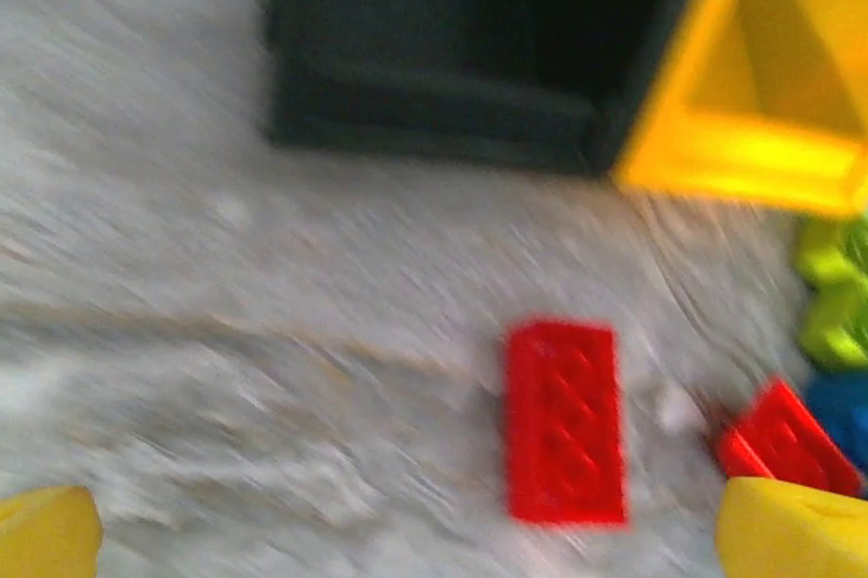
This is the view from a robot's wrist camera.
- If the next step is grabbing the glossy lime brick seen at column 846, row 330, which way, left or right in the camera image, should the gripper head? Answer in JSON.
- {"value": "right"}
- If the gripper needs to reach the glossy lime brick seen at column 846, row 330, does it go left or right from the camera's viewpoint? Answer in JSON.
- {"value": "right"}
- Camera's-eye view: which sideways move, right or left, would risk hitting the red two-stud block seen at column 563, row 401? Answer in JSON.
- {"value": "right"}
